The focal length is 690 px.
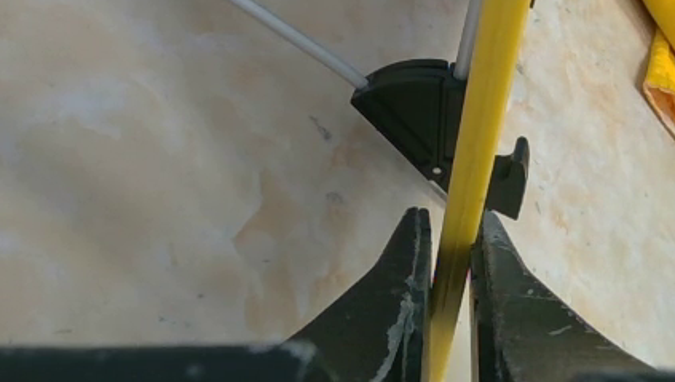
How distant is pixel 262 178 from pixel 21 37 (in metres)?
0.072

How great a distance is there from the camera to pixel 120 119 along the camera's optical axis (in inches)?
7.55

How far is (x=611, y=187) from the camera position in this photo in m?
0.354

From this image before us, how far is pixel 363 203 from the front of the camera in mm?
234

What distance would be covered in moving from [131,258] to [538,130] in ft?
0.715

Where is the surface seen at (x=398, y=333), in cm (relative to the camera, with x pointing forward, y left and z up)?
(8.7, -0.8, -1.8)

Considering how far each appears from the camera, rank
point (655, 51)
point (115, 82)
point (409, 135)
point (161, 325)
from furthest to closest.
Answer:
point (655, 51), point (409, 135), point (115, 82), point (161, 325)

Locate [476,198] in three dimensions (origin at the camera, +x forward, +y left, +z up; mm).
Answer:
(117, -24, -1)

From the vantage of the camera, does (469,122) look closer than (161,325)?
Yes

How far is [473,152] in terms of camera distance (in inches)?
4.34

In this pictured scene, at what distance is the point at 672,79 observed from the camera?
46.7 cm

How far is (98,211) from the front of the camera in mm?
177

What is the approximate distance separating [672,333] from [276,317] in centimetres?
22.8

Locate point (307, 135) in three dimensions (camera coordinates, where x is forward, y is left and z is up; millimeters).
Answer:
(231, 9, 19)

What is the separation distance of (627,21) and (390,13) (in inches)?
11.24

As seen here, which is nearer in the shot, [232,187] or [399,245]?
[399,245]

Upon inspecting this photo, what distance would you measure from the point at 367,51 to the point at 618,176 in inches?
6.92

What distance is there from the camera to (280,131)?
0.224 meters

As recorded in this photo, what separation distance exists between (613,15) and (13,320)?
1.476ft

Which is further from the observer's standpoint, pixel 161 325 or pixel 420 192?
pixel 420 192

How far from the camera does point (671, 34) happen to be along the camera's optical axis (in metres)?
0.497

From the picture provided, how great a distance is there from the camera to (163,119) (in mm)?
200

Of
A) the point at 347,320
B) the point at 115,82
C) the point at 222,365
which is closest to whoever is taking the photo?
the point at 222,365
